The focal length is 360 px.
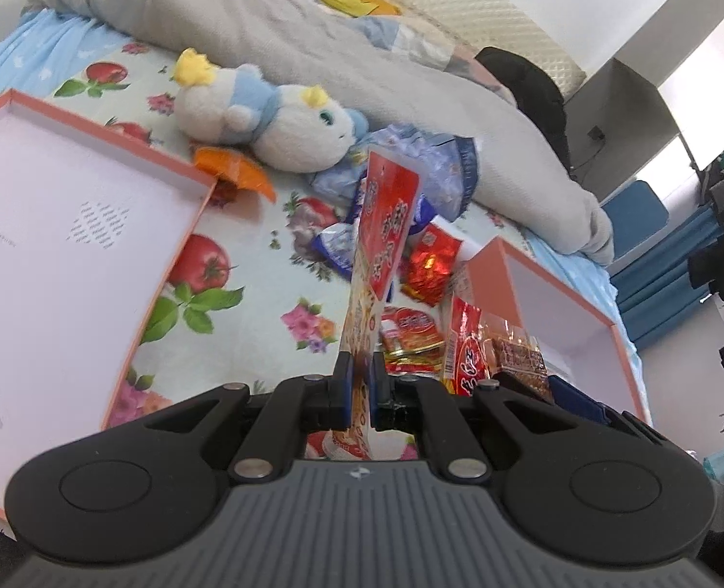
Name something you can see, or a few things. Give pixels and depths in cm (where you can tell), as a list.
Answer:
- red-topped clear snack packet (384,224)
- fruit-and-flower printed sheet (260,282): 33.6 cm

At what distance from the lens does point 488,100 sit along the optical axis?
2.688 ft

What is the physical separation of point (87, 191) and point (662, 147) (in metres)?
2.334

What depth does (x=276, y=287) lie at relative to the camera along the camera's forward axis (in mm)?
343

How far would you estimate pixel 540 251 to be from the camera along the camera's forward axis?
0.765 metres

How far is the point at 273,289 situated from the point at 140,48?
493 mm

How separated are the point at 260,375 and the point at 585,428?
0.258m

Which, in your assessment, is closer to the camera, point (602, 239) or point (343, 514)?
point (343, 514)

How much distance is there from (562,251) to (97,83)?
1.048 metres

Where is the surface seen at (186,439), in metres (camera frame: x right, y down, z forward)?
(-0.037, 0.031, 0.065)

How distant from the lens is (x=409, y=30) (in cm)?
81.7

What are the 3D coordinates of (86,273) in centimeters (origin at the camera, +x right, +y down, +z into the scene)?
(-22.5, -1.4, 23.3)

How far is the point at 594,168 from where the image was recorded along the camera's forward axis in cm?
181.5

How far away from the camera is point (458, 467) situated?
6.1cm

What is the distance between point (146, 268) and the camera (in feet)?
0.886

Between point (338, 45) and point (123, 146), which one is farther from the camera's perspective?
point (338, 45)

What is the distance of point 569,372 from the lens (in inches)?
22.54
